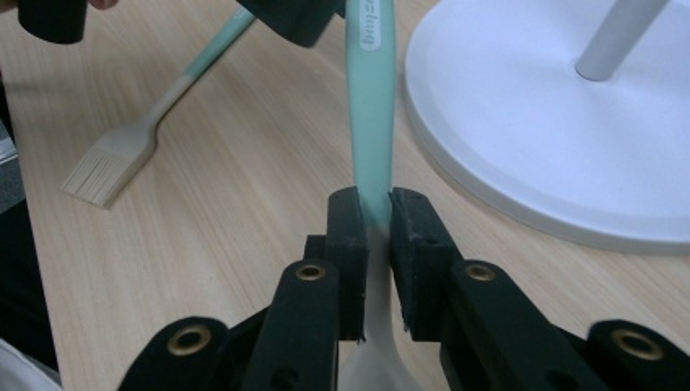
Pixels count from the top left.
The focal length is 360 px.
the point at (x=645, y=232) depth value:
14.4 cm
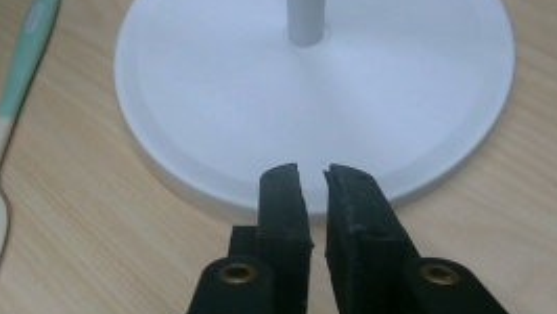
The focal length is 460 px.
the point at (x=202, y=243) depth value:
20.4 cm
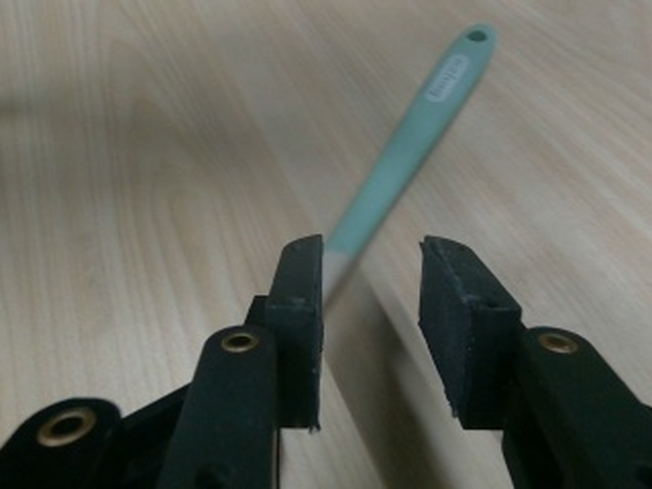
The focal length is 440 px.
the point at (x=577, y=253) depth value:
12.1 cm
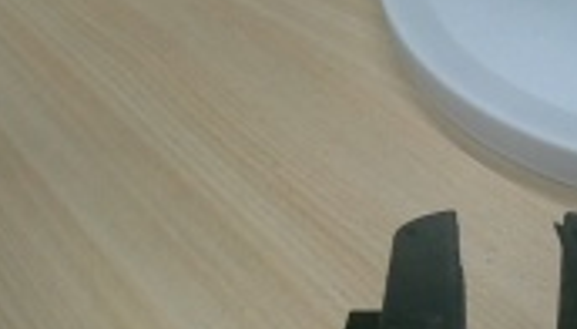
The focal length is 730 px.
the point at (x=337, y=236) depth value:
17.7 cm
